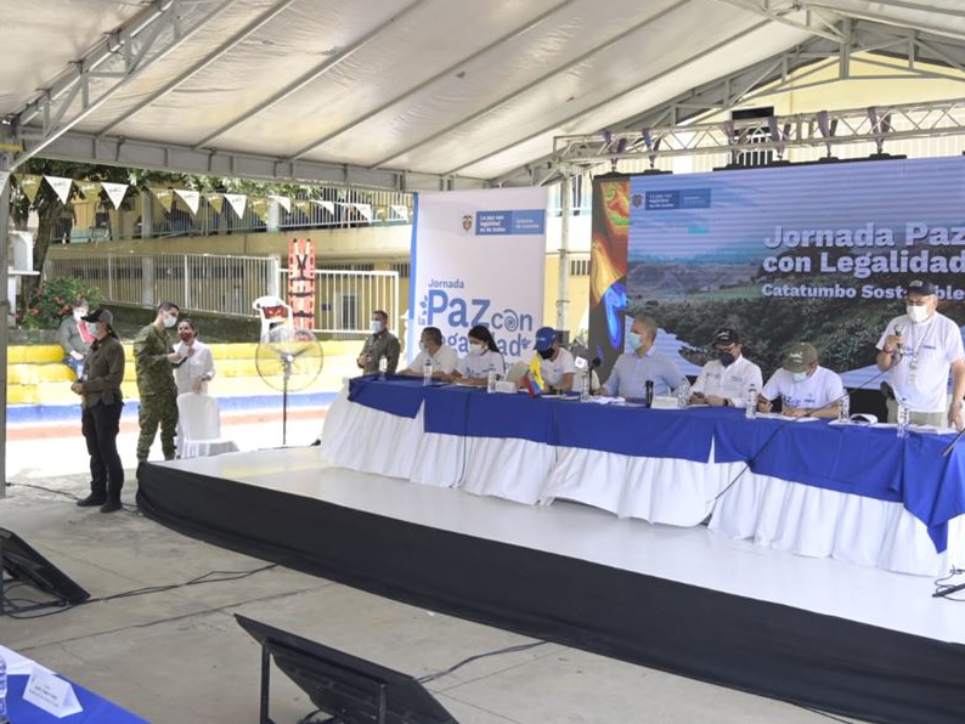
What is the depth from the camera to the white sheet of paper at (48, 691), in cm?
253.7
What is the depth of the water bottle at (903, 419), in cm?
529.5
